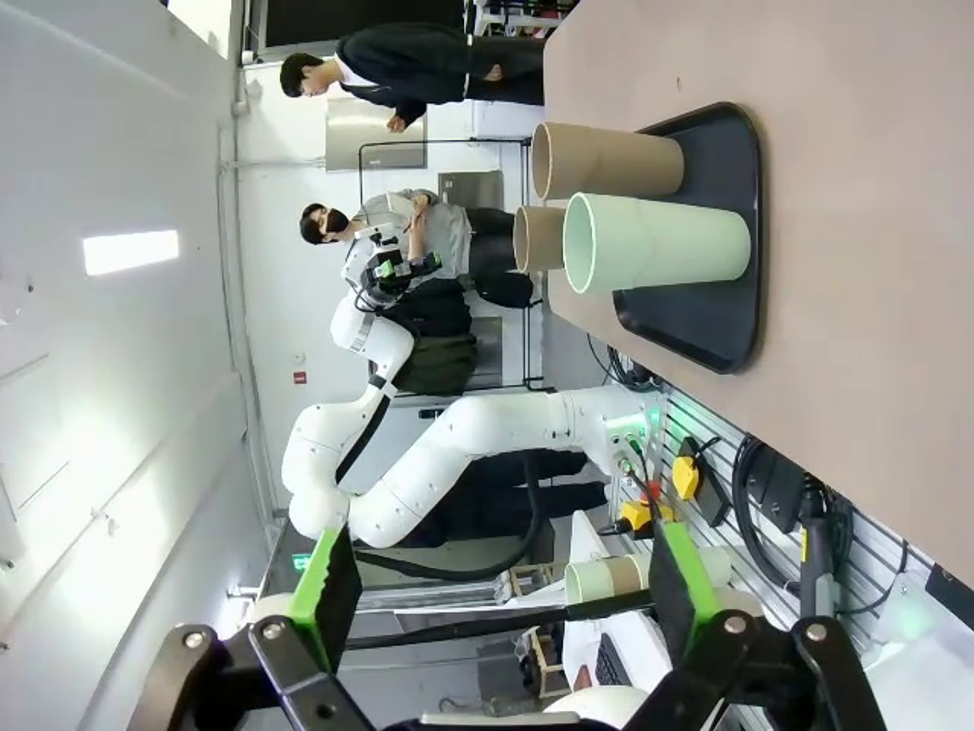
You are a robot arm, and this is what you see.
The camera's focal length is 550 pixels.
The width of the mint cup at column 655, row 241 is 7.4 cm.
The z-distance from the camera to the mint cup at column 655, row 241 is 43.4 cm.
